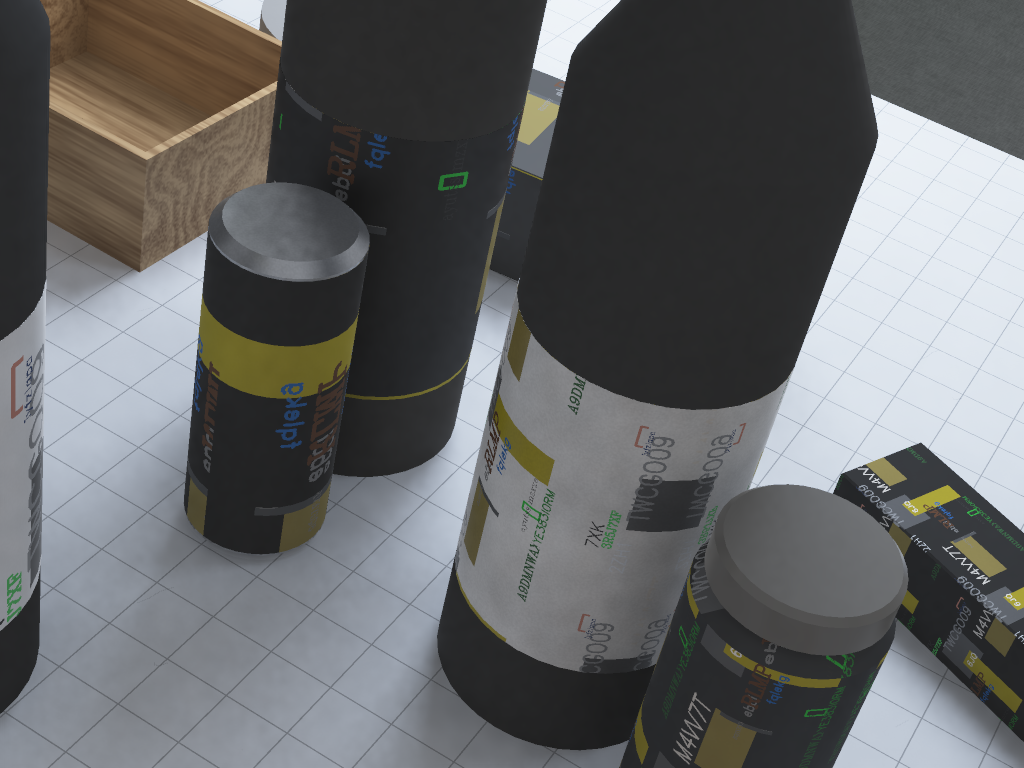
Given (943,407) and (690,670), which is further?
(943,407)

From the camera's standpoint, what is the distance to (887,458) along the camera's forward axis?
2.240ft

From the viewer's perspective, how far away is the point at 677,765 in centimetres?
50.2

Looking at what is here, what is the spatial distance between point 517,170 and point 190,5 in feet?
0.619

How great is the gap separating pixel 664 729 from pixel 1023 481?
1.014 ft

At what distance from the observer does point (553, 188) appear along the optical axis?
1.581 ft

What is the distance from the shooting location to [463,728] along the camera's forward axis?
58.6 cm

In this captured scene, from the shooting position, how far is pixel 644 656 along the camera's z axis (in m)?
0.563

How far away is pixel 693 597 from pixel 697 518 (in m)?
0.049

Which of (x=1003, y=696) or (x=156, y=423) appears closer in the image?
(x=1003, y=696)

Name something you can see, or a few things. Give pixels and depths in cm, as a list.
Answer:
- jar [773, 636]: 46.1 cm

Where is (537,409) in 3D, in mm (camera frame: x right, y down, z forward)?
(8, 8, 511)

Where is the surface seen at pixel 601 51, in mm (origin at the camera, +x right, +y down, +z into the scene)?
(24, -89, 460)

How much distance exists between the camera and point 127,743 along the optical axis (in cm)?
55.5

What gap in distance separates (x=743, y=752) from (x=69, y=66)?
0.541m

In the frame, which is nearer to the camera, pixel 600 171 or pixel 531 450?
pixel 600 171

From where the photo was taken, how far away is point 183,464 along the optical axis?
660 mm

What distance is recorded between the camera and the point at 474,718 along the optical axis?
0.590 m
